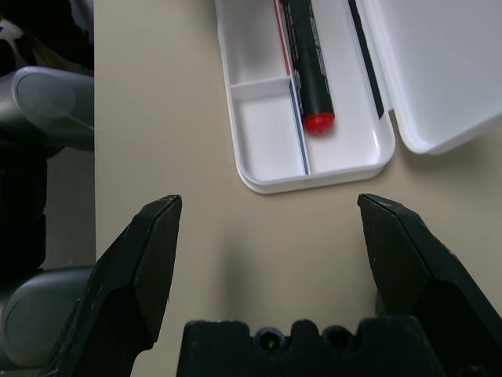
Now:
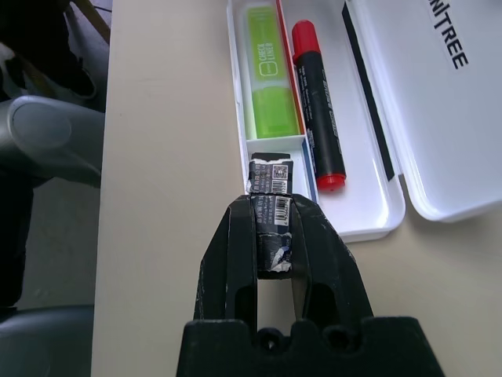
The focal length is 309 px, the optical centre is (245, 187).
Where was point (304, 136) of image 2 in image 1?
[290, 77]
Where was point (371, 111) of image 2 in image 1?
[361, 45]
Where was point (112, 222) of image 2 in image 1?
[109, 177]
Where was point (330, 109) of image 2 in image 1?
[317, 47]
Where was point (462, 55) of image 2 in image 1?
out of view
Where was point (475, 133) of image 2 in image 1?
[464, 53]
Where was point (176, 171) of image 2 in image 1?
[166, 124]
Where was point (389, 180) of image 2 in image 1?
[380, 117]
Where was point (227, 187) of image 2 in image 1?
[217, 136]
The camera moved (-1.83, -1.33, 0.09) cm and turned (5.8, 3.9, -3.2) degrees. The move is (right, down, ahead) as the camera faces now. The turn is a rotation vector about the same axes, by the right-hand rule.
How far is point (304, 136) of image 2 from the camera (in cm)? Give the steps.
Same point in image 1: (290, 77)
Lens distortion: small
Corrected for the turn = (290, 77) rotated by (-5.8, -3.9, 3.2) degrees = (273, 114)
Disparity in x = 273 - 304 = -31 px
Pixels from centre = 273 - 245 = 28 px
Depth = (focal length × move right - pixels from centre × move ahead) / disparity = (309 × (-1.83) - 28 × 0.09) / (-31) = (-565.47 - 2.52) / (-31) = -567.99 / (-31) = 18.3 cm
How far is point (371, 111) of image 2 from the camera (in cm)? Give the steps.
Same point in image 1: (361, 45)
Lens distortion: small
Corrected for the turn = (361, 45) rotated by (-5.8, -3.9, 3.2) degrees = (340, 90)
Disparity in x = 340 - 371 = -31 px
Pixels from centre = 340 - 245 = 95 px
Depth = (focal length × move right - pixels from centre × move ahead) / disparity = (309 × (-1.83) - 95 × 0.09) / (-31) = (-565.47 - 8.55) / (-31) = -574.02 / (-31) = 18.5 cm
